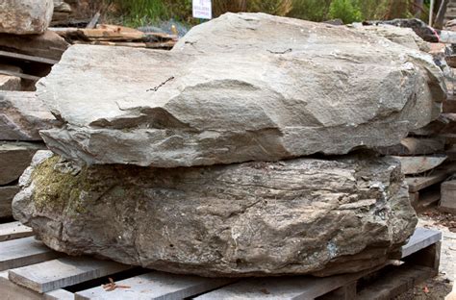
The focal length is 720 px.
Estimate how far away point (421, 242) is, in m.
3.537
